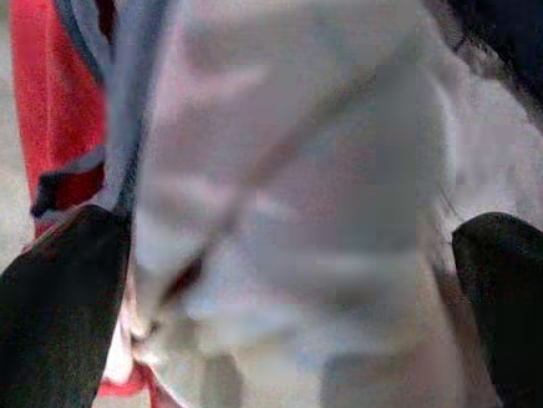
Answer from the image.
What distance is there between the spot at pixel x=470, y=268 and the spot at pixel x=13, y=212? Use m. The distance is about 0.757 metres.
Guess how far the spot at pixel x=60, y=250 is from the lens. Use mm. Depth: 79 millimetres.
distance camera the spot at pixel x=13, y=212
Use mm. That's 732 millimetres.
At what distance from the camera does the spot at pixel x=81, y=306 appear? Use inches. Roughly 3.1 inches.
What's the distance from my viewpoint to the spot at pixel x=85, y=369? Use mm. The depth is 82 millimetres.
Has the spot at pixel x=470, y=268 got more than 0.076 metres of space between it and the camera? Yes.
